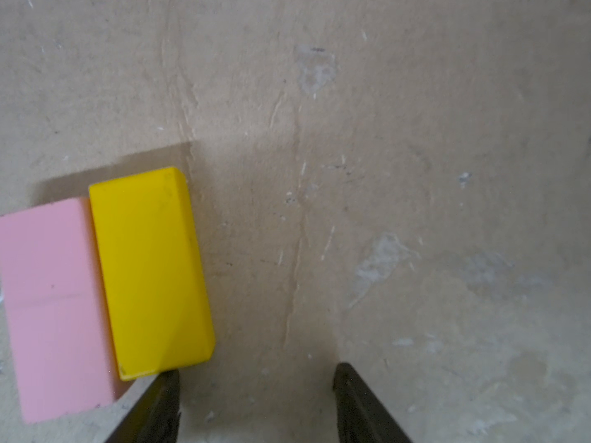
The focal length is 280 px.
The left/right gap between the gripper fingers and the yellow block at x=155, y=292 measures 3 centimeters left.
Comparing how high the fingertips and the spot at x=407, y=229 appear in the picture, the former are lower.
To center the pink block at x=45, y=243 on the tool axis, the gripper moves 7 centimeters left and 4 centimeters up.
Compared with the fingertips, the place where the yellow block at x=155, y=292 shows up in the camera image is higher.
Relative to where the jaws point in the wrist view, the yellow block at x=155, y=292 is 3 centimeters up.
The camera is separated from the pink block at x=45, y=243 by 9 centimeters.
